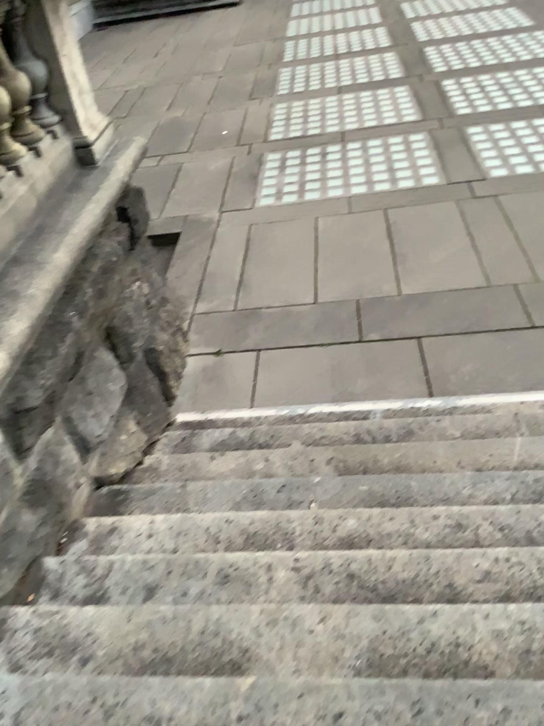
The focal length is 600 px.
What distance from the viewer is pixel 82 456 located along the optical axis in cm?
311

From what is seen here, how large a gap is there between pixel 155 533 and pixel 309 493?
769 mm

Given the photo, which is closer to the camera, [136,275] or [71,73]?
[71,73]

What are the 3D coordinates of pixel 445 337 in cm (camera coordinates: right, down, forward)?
(138, -14, 474)

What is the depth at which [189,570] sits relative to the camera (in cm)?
249

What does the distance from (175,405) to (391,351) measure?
172 cm

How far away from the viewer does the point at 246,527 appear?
275 centimetres

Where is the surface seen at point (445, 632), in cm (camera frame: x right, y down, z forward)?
(58, 92, 200)

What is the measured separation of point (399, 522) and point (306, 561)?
1.65 feet

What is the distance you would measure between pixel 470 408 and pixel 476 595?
6.38 ft

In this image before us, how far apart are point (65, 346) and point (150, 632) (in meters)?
1.35

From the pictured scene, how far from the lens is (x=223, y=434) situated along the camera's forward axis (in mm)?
4027

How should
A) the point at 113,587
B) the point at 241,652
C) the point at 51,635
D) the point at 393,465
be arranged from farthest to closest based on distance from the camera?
the point at 393,465, the point at 113,587, the point at 51,635, the point at 241,652

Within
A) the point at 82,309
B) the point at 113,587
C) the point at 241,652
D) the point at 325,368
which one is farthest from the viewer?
the point at 325,368

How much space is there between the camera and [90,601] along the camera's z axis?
7.77ft

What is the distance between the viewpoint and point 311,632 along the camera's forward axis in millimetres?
2057

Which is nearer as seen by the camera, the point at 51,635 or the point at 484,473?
the point at 51,635

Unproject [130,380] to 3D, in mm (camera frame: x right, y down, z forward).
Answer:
(-879, 155, 3754)

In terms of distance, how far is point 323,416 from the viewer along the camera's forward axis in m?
4.12

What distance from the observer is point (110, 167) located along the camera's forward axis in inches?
145

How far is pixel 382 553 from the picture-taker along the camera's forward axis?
249 cm

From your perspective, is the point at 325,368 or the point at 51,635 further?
the point at 325,368

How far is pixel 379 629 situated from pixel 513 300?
3597 mm
